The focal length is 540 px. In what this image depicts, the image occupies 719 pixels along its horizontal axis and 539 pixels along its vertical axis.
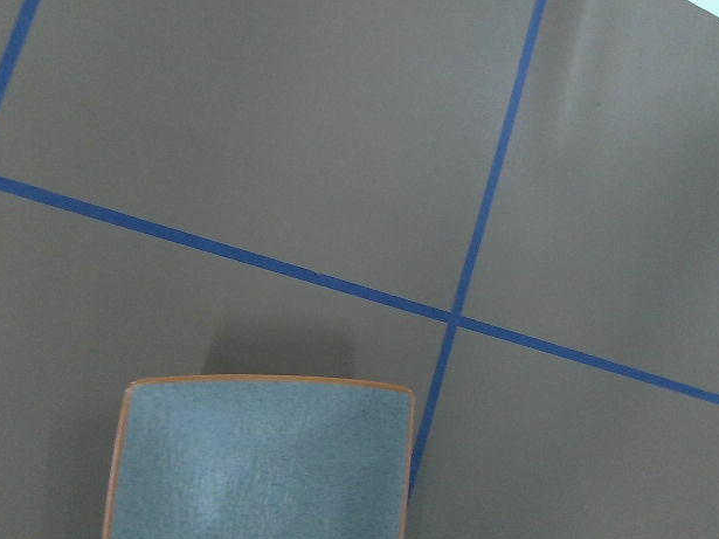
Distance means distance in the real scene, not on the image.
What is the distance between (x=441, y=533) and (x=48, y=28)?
1.727 ft

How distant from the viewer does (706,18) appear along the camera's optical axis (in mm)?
581

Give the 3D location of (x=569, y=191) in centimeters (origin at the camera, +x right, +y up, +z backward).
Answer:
(20.6, 7.7, -53.2)

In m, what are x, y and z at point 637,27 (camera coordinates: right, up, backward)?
(0.285, 0.248, -0.555)

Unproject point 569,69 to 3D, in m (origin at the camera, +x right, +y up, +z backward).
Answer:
(0.206, 0.196, -0.531)

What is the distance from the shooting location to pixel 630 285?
1.818 feet

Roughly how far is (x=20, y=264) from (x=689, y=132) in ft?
2.10

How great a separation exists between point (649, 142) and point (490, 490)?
15.20 inches

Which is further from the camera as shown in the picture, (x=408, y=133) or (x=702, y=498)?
(x=702, y=498)

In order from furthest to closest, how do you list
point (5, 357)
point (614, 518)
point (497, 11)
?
1. point (614, 518)
2. point (497, 11)
3. point (5, 357)

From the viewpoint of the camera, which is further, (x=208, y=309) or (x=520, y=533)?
(x=520, y=533)

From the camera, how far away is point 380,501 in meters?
0.41

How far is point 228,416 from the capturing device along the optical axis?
38.6 cm

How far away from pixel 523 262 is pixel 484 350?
9.2cm

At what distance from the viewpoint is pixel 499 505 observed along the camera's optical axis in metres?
0.51

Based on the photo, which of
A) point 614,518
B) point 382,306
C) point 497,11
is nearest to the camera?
point 382,306

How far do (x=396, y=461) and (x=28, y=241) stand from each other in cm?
32.0

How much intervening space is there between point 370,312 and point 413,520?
192mm

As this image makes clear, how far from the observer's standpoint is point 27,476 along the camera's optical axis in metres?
0.40

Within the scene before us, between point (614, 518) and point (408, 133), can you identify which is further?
point (614, 518)

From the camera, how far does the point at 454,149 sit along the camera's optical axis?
496mm

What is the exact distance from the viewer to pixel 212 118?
43.4 cm

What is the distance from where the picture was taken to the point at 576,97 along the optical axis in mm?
534
